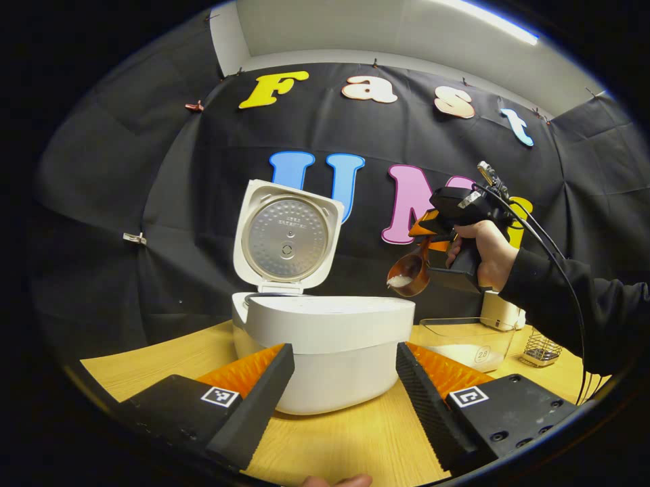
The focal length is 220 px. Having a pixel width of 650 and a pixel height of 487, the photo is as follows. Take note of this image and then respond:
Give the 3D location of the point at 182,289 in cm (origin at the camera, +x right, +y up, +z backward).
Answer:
(-54.4, -18.6, -67.6)

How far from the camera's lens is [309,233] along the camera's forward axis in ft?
1.607

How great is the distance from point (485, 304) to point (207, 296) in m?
1.099

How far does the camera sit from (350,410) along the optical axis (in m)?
0.215

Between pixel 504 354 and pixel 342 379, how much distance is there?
0.368m

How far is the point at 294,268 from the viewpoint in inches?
19.20

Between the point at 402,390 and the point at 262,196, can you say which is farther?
the point at 262,196

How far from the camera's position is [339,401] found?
7.56 inches

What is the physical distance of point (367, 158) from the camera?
0.674m

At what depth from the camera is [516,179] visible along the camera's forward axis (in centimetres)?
56.5

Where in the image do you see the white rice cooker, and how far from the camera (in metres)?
(325,337), 0.186 metres

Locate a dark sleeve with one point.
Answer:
[583, 304]

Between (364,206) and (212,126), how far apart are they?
2.490 feet

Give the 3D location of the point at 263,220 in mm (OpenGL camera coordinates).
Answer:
(-129, 54, -435)

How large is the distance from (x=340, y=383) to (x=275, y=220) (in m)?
0.364

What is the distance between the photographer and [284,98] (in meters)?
0.689

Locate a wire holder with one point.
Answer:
(539, 348)

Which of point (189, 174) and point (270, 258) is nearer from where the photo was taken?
point (270, 258)

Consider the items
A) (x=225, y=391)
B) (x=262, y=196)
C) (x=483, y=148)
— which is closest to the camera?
(x=225, y=391)

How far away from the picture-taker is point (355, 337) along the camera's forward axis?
0.198 metres
